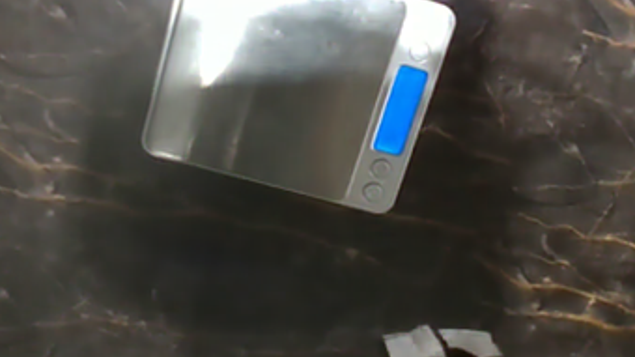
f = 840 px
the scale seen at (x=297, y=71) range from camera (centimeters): 40
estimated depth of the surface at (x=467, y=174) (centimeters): 42
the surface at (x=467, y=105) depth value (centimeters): 41
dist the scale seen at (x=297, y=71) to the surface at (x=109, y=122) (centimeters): 9
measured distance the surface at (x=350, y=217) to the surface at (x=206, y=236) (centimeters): 7
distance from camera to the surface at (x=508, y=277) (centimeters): 44
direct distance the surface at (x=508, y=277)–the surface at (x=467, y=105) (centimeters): 10
